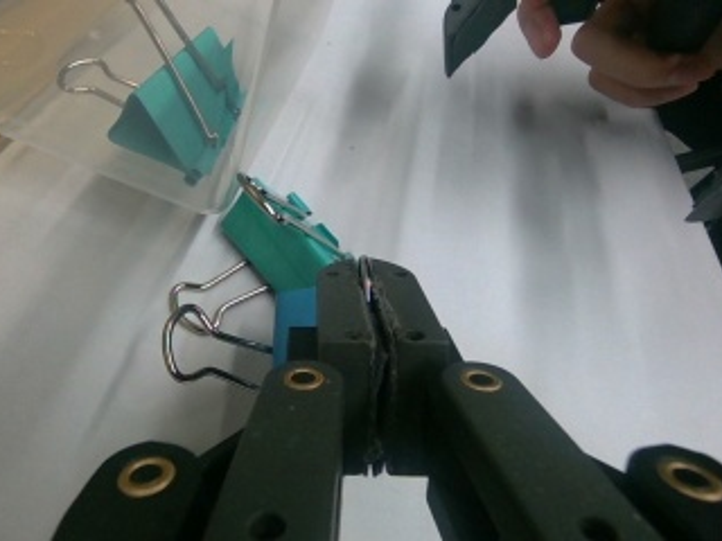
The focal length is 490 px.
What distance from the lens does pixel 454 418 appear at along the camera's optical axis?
67mm

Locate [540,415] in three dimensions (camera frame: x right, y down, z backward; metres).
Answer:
(0.023, 0.019, -0.065)

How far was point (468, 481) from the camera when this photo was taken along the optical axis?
0.206 feet

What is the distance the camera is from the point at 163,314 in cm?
13.3

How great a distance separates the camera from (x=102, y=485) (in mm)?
52

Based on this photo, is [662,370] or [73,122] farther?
[662,370]

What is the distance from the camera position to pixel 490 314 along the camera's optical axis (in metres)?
0.172

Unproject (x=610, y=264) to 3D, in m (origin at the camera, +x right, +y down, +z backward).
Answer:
(0.100, -0.002, -0.207)

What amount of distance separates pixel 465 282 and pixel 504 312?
0.64 inches

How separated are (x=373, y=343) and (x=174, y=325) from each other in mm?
75

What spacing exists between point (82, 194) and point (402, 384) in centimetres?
12.3

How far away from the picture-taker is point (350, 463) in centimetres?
7.9

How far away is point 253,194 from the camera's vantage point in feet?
0.380

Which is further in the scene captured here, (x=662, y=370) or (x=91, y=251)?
(x=662, y=370)

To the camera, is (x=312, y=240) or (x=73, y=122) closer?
(x=73, y=122)

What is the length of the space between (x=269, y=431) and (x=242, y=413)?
7.0 cm

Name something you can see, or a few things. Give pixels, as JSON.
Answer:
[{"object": "teal binder clip", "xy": [179, 107]}]

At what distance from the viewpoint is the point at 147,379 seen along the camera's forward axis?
4.80 inches
